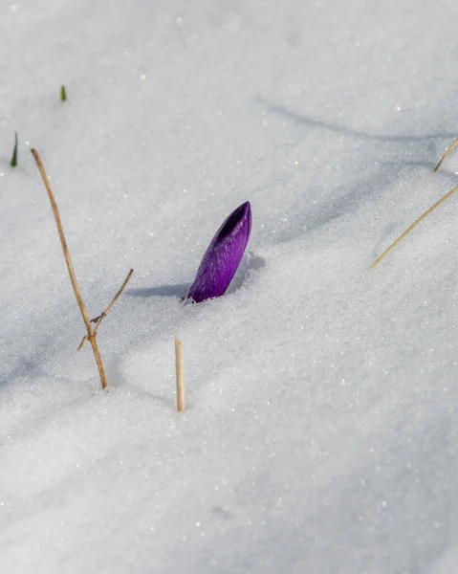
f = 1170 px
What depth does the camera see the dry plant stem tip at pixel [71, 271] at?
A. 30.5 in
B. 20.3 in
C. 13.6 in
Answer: C.
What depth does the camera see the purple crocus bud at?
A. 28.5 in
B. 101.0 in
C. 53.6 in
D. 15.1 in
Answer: D.
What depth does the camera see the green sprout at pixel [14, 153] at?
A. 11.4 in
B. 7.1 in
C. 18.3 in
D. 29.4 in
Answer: C.
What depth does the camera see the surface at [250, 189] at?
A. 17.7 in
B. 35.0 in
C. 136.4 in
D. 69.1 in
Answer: A.
